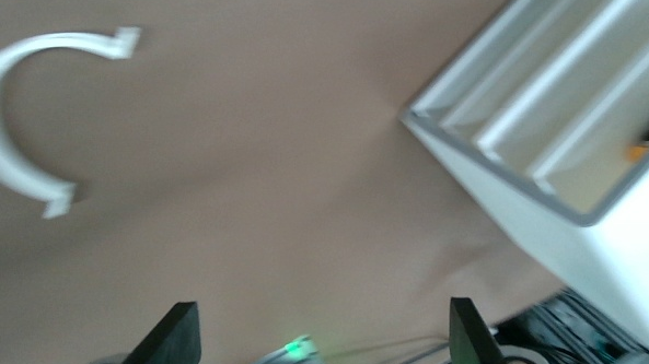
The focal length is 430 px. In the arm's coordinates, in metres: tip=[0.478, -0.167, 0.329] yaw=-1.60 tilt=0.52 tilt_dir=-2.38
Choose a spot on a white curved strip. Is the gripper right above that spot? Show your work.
White curved strip: at (20, 175)
Going straight down, the gripper lands at: (220, 81)
Offset right in the image: about -0.191 m
Offset up in the image: about -0.057 m
Image right, in the arm's axes = (cos(yaw), sin(yaw)) = (cos(-1.60), sin(-1.60)) = (-0.029, -1.000)
Image up, in the arm's axes = (-sin(yaw), cos(yaw)) = (1.000, -0.029)
Move = offset right * image right + offset up * image up = -0.191 * (-0.029, -1.000) + (-0.057) * (1.000, -0.029) = (-0.051, 0.193) m
Target = tip + move = (0.478, -0.167) + (-0.051, 0.193) = (0.427, 0.026) m
Length of the move = sqrt((-0.051)^2 + 0.193^2) = 0.200 m
Lined up (within 0.02 m)? 0.200 >= 0.02, so no
